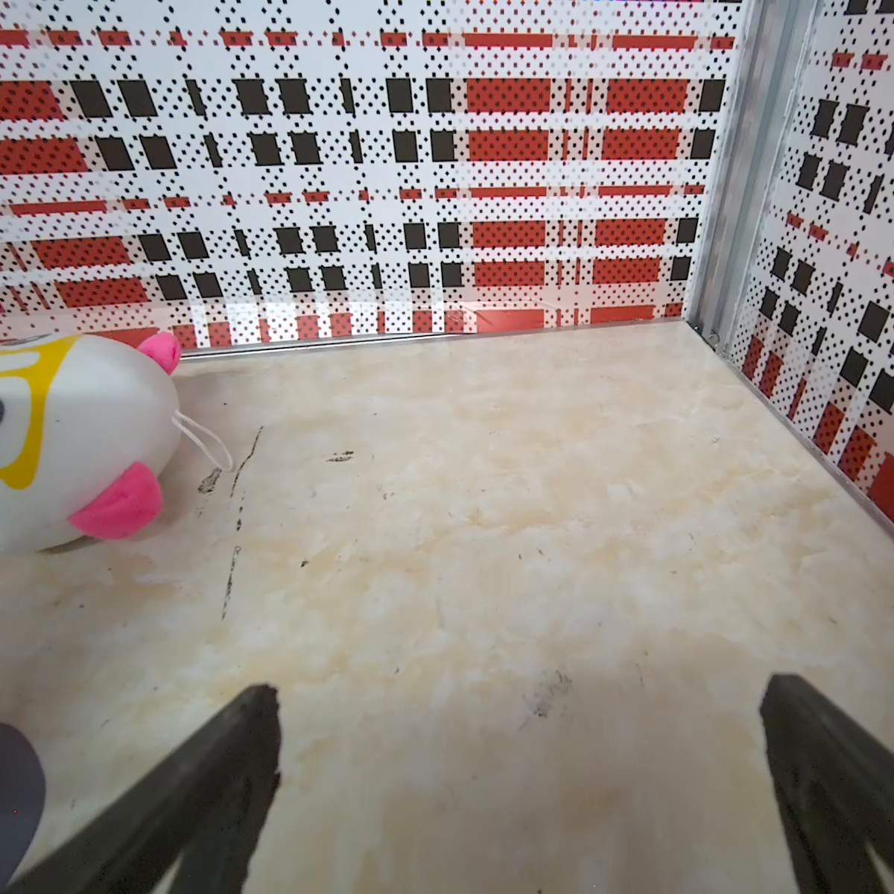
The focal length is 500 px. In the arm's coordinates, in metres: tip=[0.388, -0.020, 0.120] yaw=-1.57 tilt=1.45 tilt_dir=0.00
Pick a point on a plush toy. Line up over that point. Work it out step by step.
Plush toy: at (13, 448)
Going straight down, the gripper lands: below the picture
Gap right in the picture ≈ -0.221 m
Gap up in the picture ≈ 0.132 m
Picture right, in the arm's axes = (cos(yaw), sin(yaw)) = (cos(-1.57), sin(-1.57)) = (0.001, -1.000)
Picture up, in the arm's axes = (-sin(yaw), cos(yaw)) = (1.000, 0.001)
Move = gap right × picture right + gap up × picture up = -0.221 × (0.001, -1.000) + 0.132 × (1.000, 0.001) = (0.132, 0.221) m
Goal = tip + move = (0.388, -0.020) + (0.132, 0.221) = (0.520, 0.201) m
Distance to move = √(0.132² + 0.221²) = 0.257 m
Lined up to begin with (within 0.02 m)? 0.257 ≥ 0.02, so no
